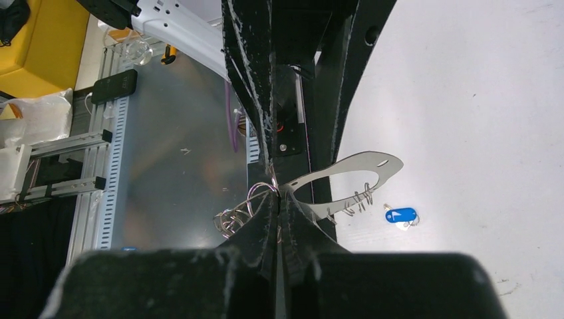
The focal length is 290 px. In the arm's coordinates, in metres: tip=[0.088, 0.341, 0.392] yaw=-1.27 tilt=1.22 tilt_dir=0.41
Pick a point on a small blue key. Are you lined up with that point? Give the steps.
Small blue key: at (400, 215)
Where the gripper would land if lowered vertically: (346, 240)
Offset right in the image ~ 0.091 m
Offset up in the image ~ 0.038 m
Image right, in the arm's axes = (cos(yaw), sin(yaw)) = (cos(-1.27), sin(-1.27)) = (0.296, -0.955)
Image up, in the arm's axes = (-sin(yaw), cos(yaw)) = (0.955, 0.296)
Move = offset right * image right + offset up * image up = 0.091 * (0.296, -0.955) + 0.038 * (0.955, 0.296) = (0.063, -0.076) m
Target = tip + move = (0.088, 0.341) + (0.063, -0.076) = (0.151, 0.265) m
Distance to move = sqrt(0.063**2 + (-0.076)**2) = 0.099 m
Lined up (within 0.02 m)? 0.099 >= 0.02, so no
